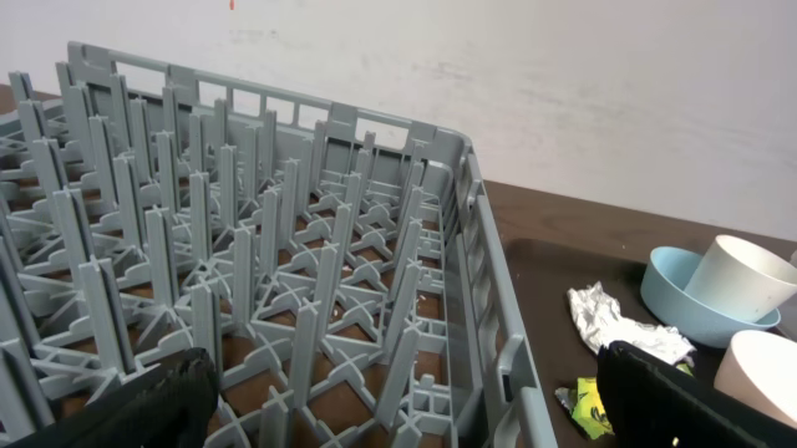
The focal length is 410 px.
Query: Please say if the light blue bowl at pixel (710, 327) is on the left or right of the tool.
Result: right
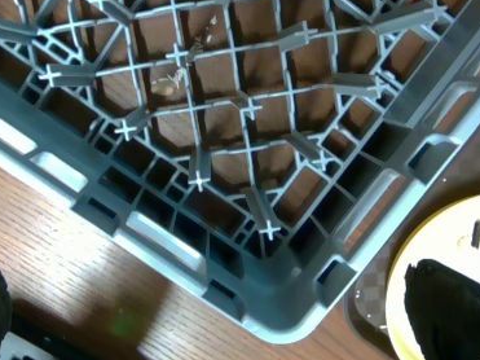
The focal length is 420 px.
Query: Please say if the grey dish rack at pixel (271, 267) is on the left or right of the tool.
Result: right
